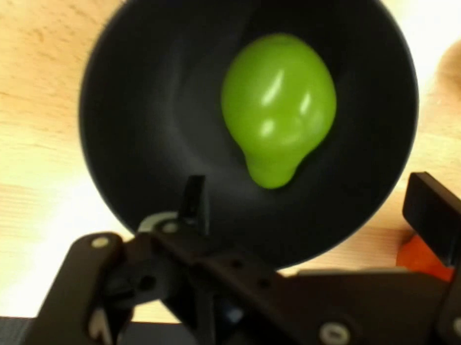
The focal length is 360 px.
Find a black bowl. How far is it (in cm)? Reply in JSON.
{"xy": [135, 122], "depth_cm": 20.9}
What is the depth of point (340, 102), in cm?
23.1
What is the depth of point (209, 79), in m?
0.228
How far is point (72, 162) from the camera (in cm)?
24.4
